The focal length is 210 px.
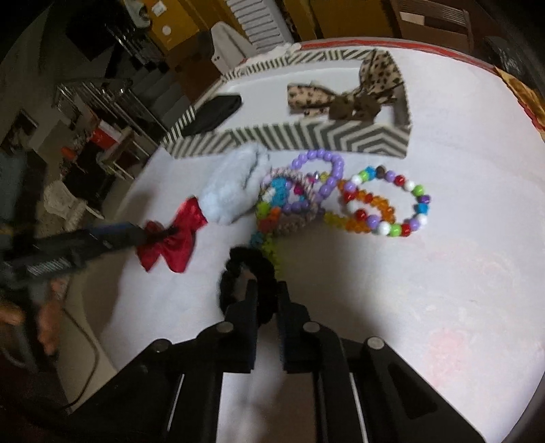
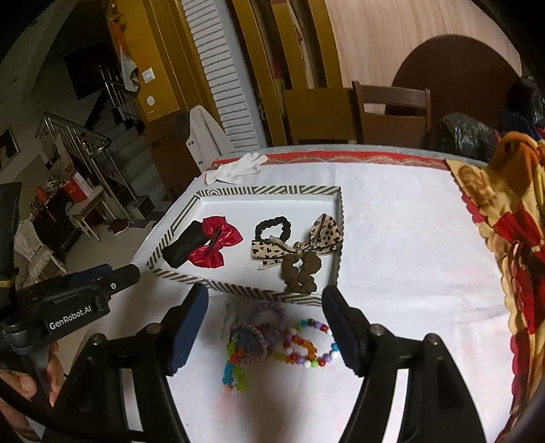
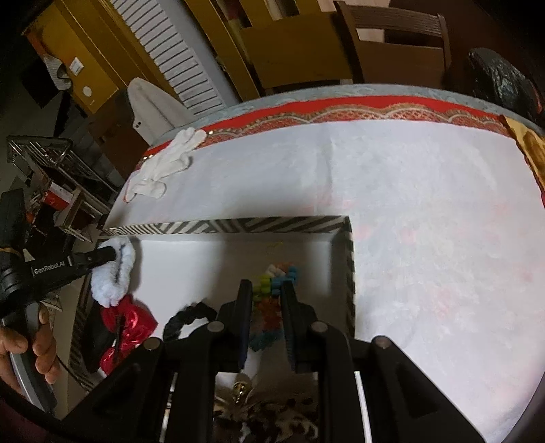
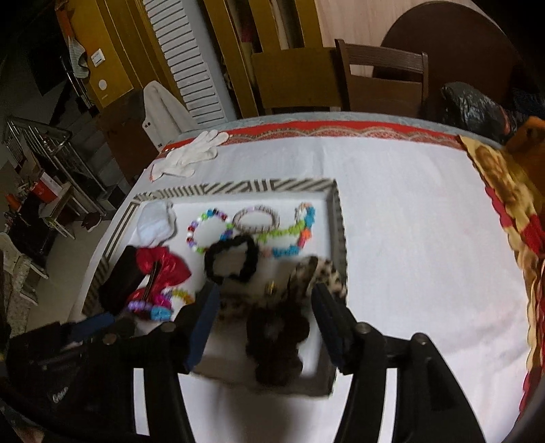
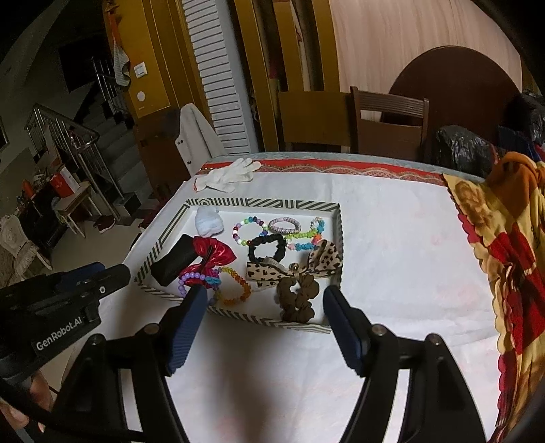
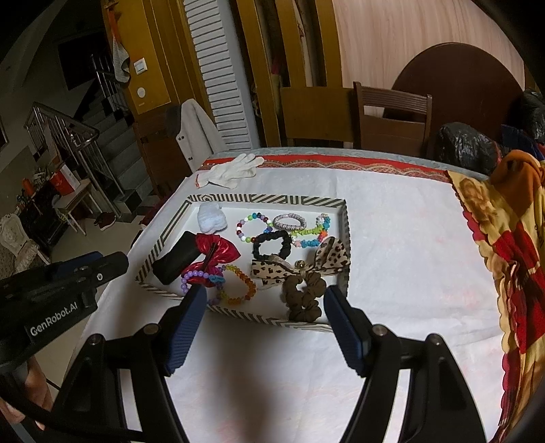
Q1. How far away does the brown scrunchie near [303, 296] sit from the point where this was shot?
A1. 26.0 centimetres.

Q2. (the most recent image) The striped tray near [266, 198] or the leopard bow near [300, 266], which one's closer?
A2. The leopard bow.

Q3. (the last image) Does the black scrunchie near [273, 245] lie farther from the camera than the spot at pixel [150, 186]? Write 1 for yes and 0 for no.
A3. 0

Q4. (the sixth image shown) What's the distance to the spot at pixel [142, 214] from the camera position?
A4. 188.0 centimetres.

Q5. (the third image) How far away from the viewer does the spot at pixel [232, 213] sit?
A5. 21.6 centimetres.

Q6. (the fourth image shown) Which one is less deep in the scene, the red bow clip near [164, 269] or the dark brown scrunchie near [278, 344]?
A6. The dark brown scrunchie.

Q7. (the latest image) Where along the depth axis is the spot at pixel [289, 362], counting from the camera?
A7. 22.4 centimetres.

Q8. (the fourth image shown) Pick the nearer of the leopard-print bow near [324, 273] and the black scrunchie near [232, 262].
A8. The leopard-print bow.

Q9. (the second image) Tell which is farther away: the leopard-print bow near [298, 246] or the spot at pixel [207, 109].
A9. The spot at pixel [207, 109].

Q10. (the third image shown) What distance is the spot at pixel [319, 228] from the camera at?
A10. 14.4 centimetres.

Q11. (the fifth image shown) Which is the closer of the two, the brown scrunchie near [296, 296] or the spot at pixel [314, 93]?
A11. The brown scrunchie near [296, 296].

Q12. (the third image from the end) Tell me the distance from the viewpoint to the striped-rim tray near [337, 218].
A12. 21.8 centimetres.

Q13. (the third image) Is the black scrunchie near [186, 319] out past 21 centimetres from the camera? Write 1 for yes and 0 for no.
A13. 0

